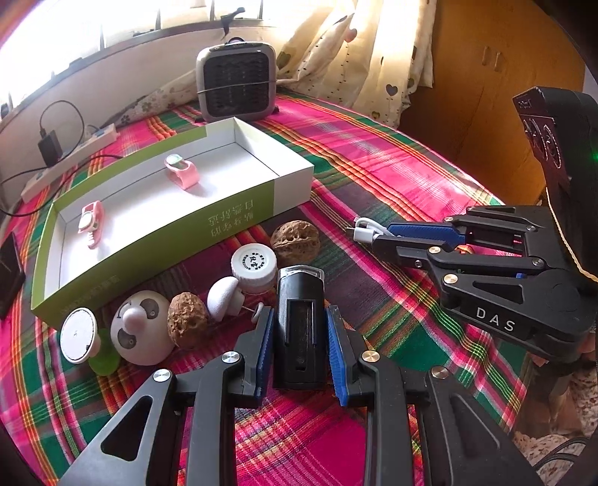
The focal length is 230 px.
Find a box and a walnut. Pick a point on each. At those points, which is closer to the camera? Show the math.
Box: pixel (252, 162), depth: about 22.7 cm
Walnut: pixel (295, 242), depth: about 13.4 cm
Compare the depths: 13.4 < 22.7
Closer to the camera: walnut
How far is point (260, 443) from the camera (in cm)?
8.5
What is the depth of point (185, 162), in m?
0.189
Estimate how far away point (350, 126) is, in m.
0.330
